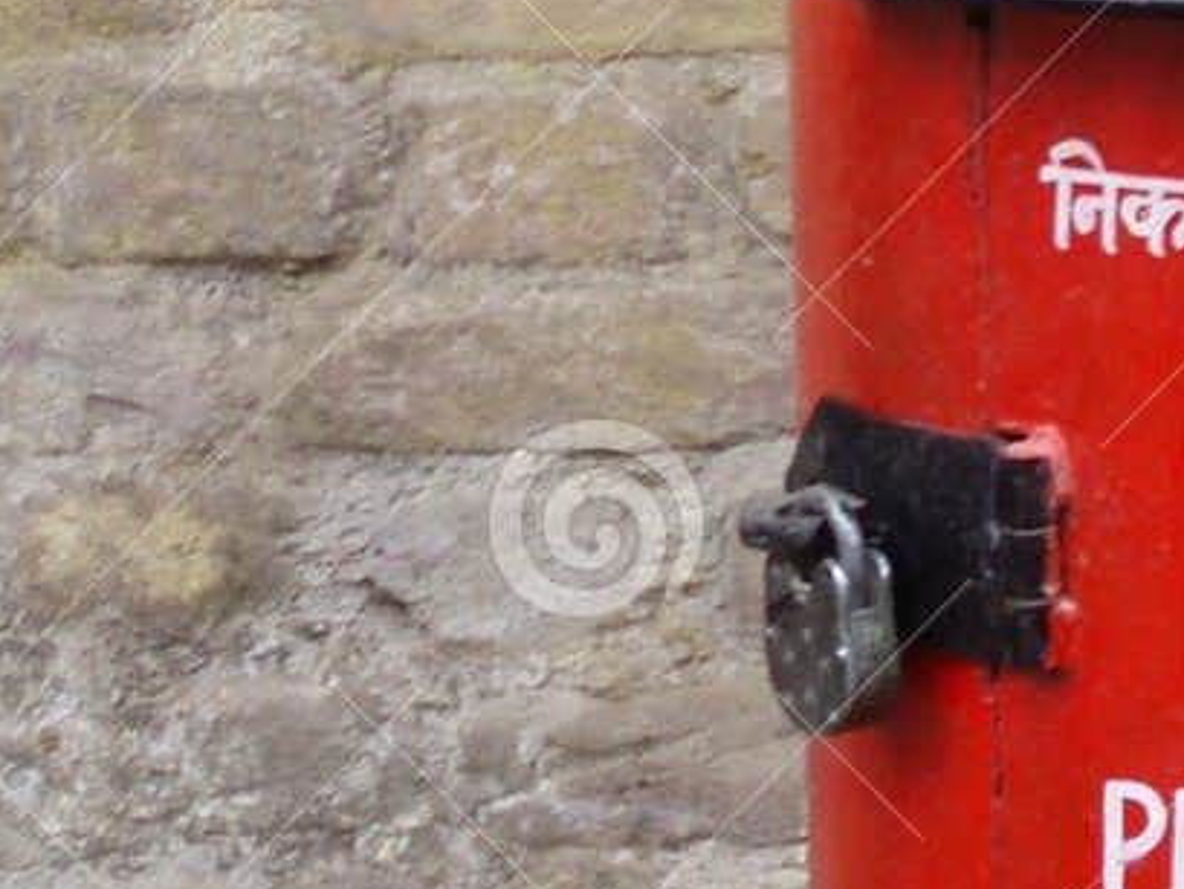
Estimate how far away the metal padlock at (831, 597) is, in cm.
234.0
